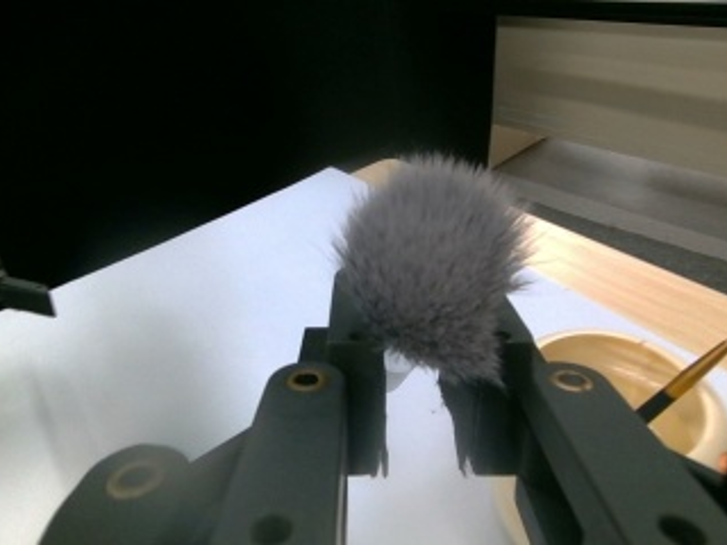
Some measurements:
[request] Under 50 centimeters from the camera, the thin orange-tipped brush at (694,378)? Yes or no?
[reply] yes
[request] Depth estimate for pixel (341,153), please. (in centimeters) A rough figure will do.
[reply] Around 110 centimeters.
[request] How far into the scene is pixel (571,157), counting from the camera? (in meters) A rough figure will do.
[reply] Somewhere near 2.00 meters.
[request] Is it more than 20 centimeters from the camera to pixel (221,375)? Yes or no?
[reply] yes
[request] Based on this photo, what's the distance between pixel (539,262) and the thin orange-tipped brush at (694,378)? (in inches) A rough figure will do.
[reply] Best guess: 11 inches.
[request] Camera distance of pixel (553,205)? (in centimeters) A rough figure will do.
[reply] I'd estimate 182 centimeters.
